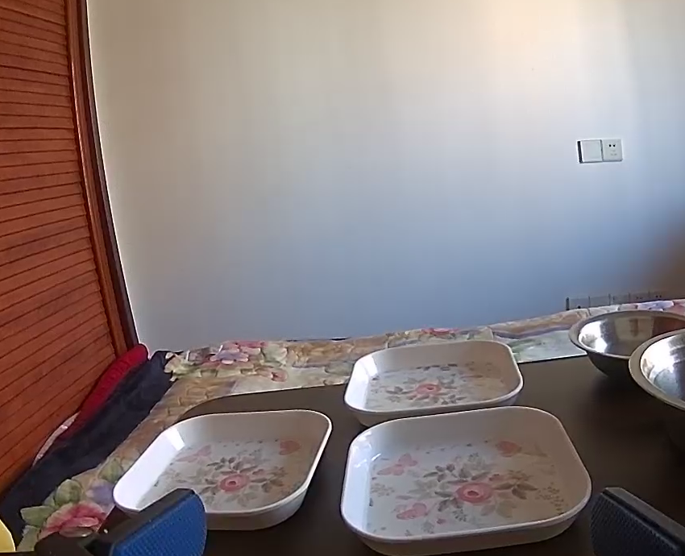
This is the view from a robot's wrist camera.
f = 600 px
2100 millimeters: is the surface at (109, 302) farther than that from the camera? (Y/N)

N.

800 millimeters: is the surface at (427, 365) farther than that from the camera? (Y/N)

N.

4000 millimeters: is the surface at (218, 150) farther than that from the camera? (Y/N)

N.

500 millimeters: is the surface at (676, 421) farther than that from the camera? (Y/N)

N.

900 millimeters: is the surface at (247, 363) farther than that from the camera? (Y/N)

Y.

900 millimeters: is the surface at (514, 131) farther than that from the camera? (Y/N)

Y.

